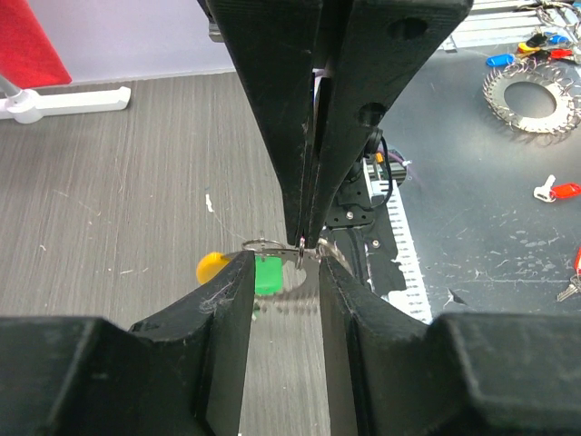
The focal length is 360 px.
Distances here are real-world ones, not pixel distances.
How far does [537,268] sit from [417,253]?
0.162 m

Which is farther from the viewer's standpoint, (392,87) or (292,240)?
(292,240)

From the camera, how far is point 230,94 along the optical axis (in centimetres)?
63.5

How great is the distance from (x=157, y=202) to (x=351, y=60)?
50.6 centimetres

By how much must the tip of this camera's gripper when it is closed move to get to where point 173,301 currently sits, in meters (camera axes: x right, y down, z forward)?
(-0.153, 0.091, 0.322)

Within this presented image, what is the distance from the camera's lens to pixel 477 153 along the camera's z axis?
0.564m

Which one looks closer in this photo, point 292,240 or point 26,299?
point 292,240

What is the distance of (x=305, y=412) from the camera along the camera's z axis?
0.409m

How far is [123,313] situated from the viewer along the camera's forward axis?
0.465m

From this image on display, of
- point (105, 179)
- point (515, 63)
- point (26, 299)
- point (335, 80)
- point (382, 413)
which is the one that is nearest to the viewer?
point (382, 413)

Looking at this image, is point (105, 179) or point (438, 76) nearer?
point (105, 179)

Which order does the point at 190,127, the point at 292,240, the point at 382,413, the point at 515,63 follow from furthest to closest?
the point at 515,63 > the point at 190,127 > the point at 292,240 > the point at 382,413

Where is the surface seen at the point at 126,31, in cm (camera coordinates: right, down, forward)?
(-29.2, -33.6, 62.8)

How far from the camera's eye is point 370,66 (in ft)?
0.276

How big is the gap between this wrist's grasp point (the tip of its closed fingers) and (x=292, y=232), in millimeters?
12

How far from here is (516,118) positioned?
587mm

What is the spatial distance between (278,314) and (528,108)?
21.44 inches

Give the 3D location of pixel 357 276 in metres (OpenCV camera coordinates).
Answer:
(0.090, 0.077, 0.481)

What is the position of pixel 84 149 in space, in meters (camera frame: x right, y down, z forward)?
(-0.343, -0.117, 0.588)

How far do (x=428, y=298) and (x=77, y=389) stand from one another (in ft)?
1.575

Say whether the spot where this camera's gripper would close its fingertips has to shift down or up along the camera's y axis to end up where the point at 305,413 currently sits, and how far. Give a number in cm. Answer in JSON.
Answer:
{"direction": "down", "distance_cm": 20.8}

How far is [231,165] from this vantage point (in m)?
0.566

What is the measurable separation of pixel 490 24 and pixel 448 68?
0.162 m

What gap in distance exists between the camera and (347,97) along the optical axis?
0.096m

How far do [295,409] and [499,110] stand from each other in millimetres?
563

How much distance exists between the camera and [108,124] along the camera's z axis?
2.002 ft

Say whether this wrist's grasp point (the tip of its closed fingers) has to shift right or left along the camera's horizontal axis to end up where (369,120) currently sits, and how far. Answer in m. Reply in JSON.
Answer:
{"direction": "right", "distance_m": 0.026}
